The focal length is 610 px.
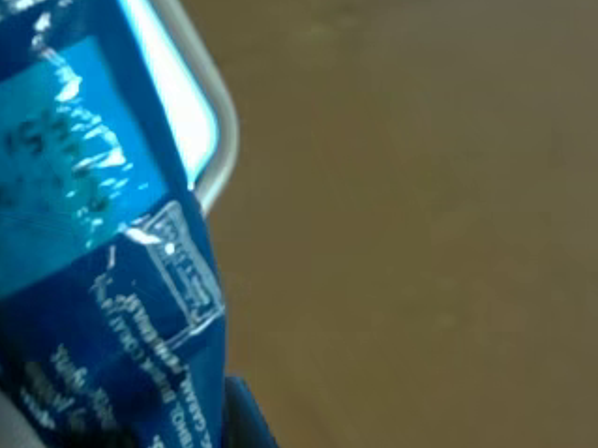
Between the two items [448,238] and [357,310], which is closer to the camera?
[448,238]

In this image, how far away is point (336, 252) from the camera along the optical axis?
0.338 meters

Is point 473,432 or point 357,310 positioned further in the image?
point 473,432

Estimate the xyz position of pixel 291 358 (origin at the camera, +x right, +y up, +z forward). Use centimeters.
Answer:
(-0.7, -8.7, 40.4)

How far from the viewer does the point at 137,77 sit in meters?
0.062

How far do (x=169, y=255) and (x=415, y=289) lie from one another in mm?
302

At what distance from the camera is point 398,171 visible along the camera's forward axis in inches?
11.52

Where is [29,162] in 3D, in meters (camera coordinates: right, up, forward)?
(-0.027, 0.006, 0.057)

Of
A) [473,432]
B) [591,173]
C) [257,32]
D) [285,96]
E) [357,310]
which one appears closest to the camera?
[257,32]

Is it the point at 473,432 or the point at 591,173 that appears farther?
the point at 473,432

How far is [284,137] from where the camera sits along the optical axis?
0.921ft

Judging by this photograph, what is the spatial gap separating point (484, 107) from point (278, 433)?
0.215 meters

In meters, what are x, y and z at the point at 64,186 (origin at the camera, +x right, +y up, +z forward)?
(-0.024, 0.004, 0.059)

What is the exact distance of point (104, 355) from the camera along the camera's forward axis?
64 mm

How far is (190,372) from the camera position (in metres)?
0.067

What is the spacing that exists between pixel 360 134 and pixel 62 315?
8.93 inches

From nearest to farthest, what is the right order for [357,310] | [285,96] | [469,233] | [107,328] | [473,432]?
[107,328]
[285,96]
[469,233]
[357,310]
[473,432]

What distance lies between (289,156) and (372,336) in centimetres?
15.4

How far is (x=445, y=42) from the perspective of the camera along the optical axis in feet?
0.794

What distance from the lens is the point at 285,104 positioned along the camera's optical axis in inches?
10.52

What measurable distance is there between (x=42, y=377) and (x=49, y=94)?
0.100 ft

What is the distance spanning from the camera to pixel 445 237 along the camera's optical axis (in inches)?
12.71

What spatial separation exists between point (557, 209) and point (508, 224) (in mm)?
22
